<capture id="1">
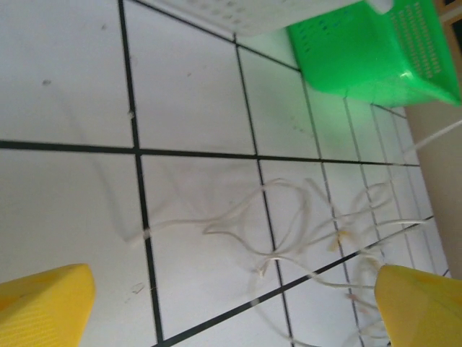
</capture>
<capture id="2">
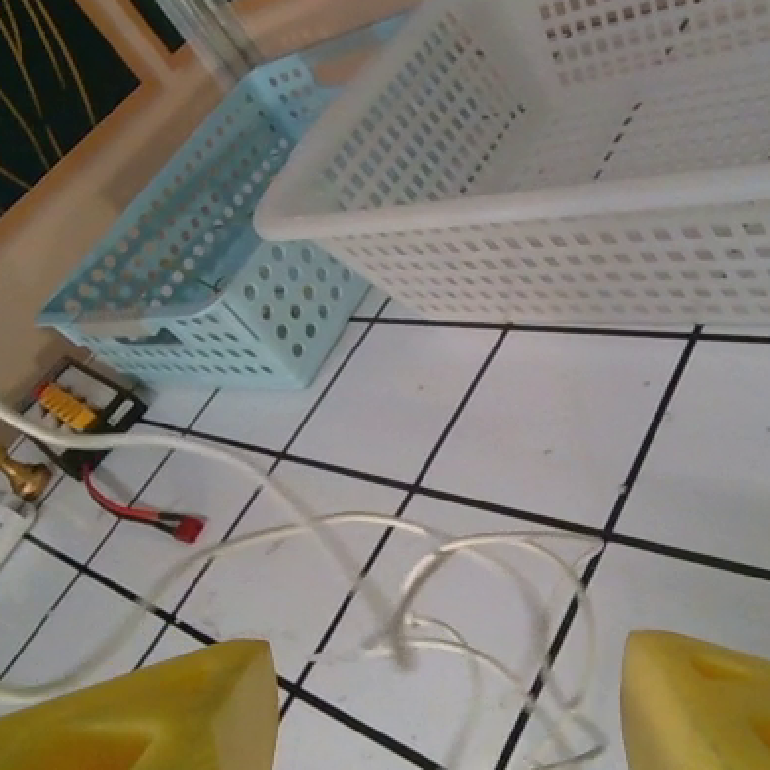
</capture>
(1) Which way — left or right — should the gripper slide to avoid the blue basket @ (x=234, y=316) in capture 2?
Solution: Right.
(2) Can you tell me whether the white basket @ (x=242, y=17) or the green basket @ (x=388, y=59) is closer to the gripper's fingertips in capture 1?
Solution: The white basket.
